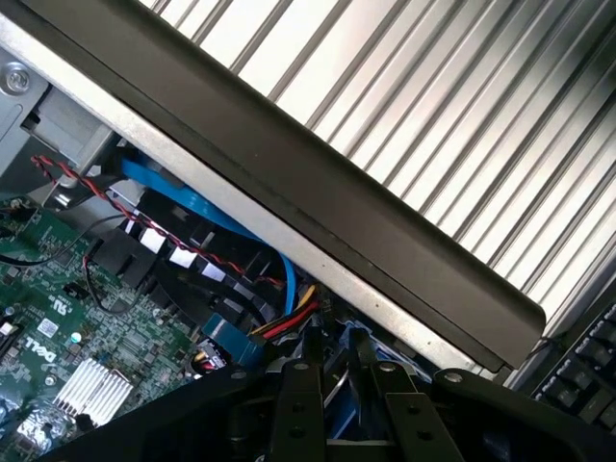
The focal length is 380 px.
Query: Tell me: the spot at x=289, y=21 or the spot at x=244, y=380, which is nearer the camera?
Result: the spot at x=244, y=380
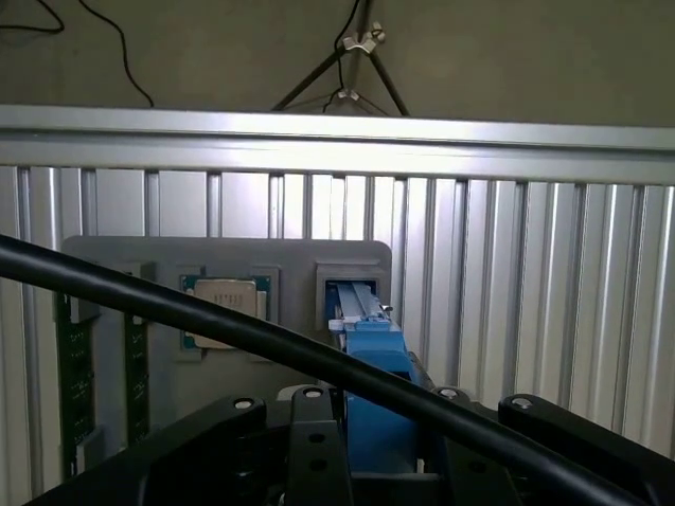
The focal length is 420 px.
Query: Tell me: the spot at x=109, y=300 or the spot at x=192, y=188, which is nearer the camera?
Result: the spot at x=109, y=300
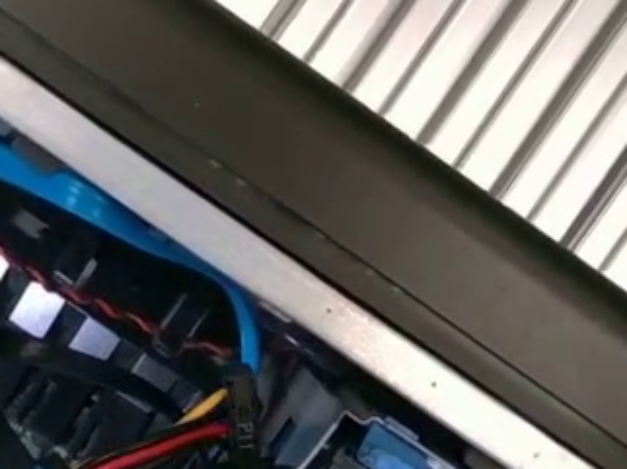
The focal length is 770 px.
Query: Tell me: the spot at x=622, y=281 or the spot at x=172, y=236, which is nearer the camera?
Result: the spot at x=172, y=236
